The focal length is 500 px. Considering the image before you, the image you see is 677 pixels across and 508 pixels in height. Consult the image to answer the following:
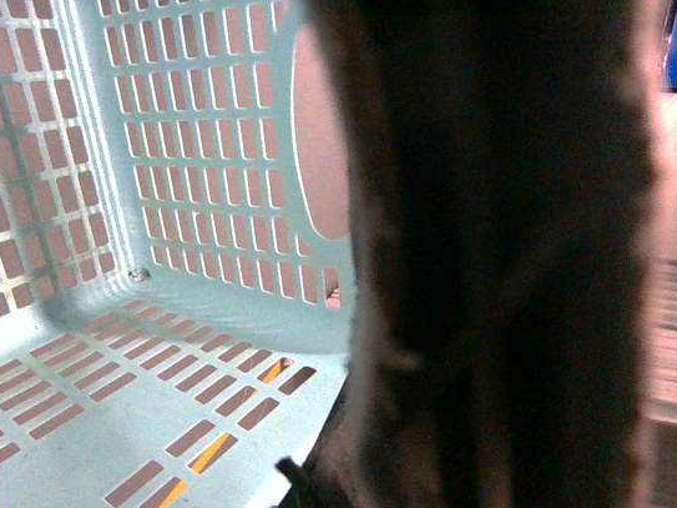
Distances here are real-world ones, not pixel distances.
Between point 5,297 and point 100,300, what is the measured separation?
5.6cm

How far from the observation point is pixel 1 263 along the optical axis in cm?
28.8

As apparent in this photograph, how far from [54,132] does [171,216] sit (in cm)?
8.3

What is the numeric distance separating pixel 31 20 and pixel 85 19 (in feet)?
0.09

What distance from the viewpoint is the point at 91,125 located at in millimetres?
315

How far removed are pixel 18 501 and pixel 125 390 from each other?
0.07 m

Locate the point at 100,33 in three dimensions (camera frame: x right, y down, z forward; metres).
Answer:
(-0.141, -0.131, 0.294)

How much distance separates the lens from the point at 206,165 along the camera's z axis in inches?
11.81

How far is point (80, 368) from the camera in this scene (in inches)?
11.09

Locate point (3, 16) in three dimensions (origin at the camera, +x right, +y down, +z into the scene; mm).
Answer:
(-181, -128, 267)

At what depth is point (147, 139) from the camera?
1.029 feet

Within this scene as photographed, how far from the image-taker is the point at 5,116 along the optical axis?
0.906ft

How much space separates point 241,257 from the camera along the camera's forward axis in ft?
1.03

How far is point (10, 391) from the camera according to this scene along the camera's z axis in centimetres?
26.7

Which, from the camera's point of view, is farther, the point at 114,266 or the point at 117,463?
the point at 114,266

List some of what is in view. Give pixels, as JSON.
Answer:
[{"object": "dark brown blurry bar", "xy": [493, 236]}]

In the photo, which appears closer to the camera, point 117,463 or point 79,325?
point 117,463
